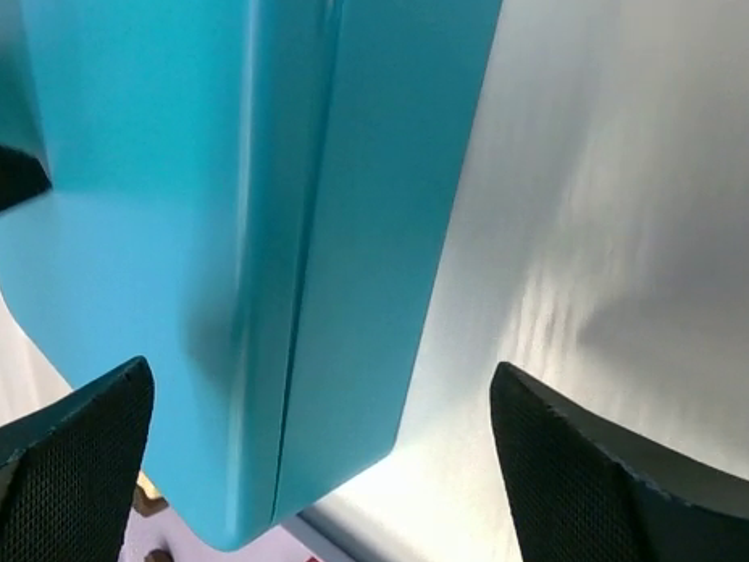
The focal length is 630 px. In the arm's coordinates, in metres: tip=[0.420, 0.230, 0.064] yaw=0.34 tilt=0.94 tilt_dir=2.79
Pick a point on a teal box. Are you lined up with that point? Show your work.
Teal box: at (241, 89)
Going straight down, the gripper lands at: (445, 325)
Offset right in the image ≈ 0.002 m
Offset up in the image ≈ 0.064 m
Image right, in the arm's axes = (cos(yaw), sin(yaw)) = (cos(0.34), sin(0.34)) = (0.943, 0.333)
Image up, in the arm's axes = (-sin(yaw), cos(yaw)) = (-0.333, 0.943)
Move = offset right · image right + offset up · image up = 0.002 · (0.943, 0.333) + 0.064 · (-0.333, 0.943) = (-0.019, 0.061) m
New position = tip + move = (0.420, 0.230) + (-0.019, 0.061) = (0.401, 0.291) m
Distance to move = √((-0.019)² + 0.061²) = 0.064 m
Lined up (within 0.02 m)? 0.064 ≥ 0.02, so no
